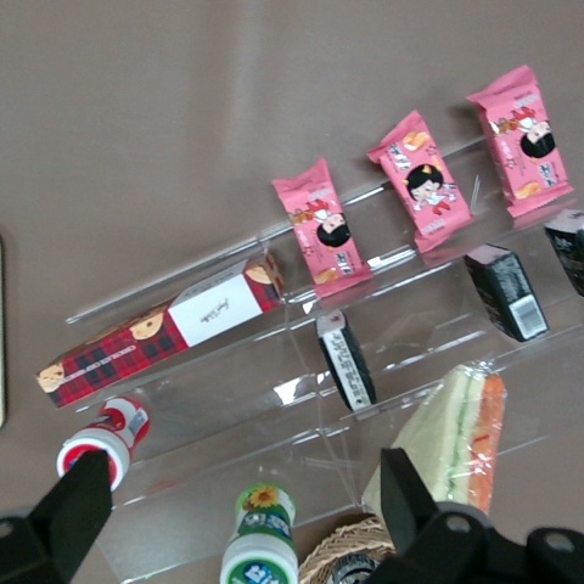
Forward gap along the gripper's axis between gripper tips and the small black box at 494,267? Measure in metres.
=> 0.214 m.
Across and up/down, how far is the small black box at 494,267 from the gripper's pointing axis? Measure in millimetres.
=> 175 mm right / 46 mm up.
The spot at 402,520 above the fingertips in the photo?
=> No.
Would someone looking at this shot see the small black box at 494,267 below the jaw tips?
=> No.
